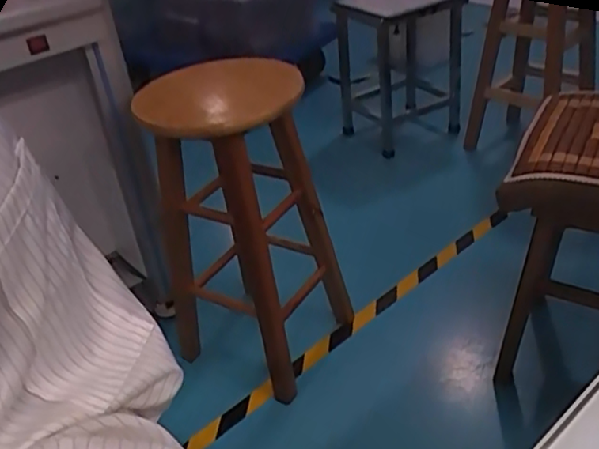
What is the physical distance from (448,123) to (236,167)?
1666mm

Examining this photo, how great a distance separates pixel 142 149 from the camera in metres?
1.137

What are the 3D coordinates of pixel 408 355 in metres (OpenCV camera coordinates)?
(0.267, 0.321, 1.503)

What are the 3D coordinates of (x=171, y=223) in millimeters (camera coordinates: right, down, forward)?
(-244, -2, 1166)

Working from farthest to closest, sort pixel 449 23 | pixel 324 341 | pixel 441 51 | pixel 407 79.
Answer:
pixel 407 79 > pixel 441 51 > pixel 449 23 > pixel 324 341

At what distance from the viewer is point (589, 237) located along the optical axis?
1310mm

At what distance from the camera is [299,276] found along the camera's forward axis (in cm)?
139.2

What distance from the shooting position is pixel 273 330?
1.199m

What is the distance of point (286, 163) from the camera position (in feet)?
3.886

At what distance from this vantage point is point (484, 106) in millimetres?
2291

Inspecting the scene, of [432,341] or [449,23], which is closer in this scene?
[432,341]

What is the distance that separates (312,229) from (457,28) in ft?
2.631

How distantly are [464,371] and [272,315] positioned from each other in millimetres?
512

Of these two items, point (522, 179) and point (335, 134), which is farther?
point (335, 134)

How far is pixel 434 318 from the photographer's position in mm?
1529

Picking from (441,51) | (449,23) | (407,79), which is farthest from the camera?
(407,79)

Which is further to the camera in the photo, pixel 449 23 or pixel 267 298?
pixel 449 23

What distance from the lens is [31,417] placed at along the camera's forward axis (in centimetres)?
28.8

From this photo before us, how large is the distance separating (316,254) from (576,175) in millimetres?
543

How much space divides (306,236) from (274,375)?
11.61 inches

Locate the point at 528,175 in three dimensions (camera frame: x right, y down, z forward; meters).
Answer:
(0.390, -0.083, 1.043)

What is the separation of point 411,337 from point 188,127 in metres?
0.791

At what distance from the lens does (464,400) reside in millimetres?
1439
